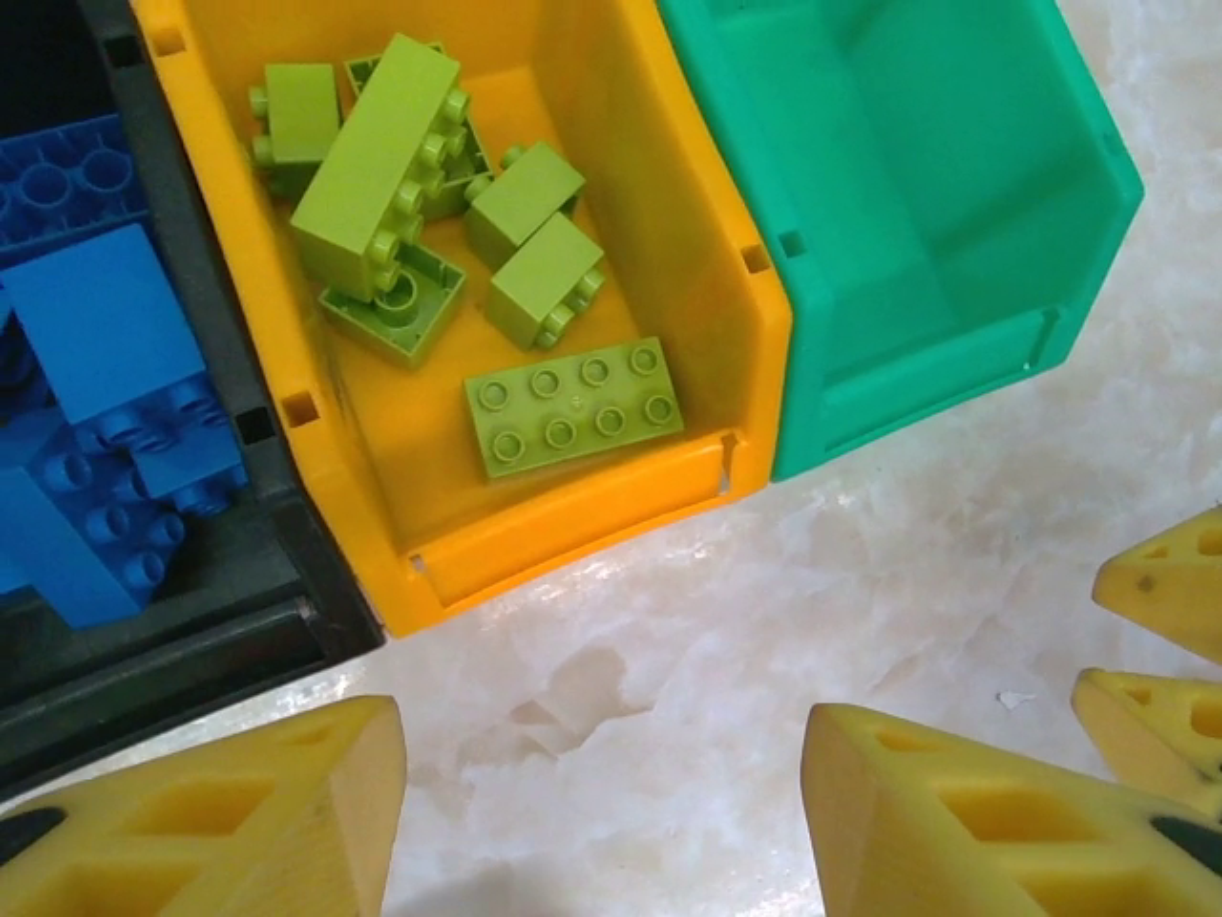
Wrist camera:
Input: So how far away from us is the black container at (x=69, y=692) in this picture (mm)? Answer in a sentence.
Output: It's 176 millimetres away.
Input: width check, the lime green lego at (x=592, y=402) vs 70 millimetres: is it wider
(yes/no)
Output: no
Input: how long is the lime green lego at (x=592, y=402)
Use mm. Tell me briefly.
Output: Around 63 millimetres long.
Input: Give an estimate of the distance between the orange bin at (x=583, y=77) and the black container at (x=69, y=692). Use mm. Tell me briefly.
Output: ~215 millimetres
